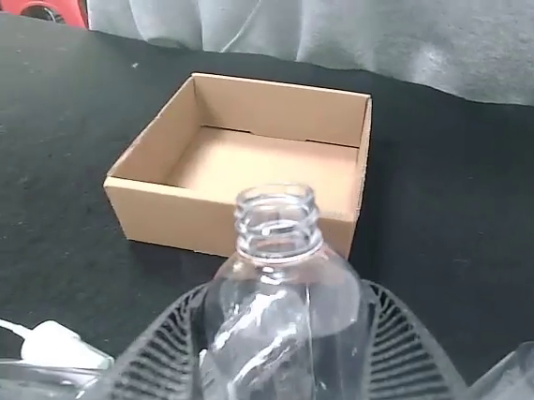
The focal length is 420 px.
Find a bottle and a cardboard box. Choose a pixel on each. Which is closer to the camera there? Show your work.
Bottle: at (286, 314), depth ≈ 10.1 cm
Cardboard box: at (229, 135), depth ≈ 40.1 cm
Depths: 10.1 < 40.1
Answer: bottle
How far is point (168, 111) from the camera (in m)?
0.346
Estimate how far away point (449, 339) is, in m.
0.243
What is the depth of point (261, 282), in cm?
10.5
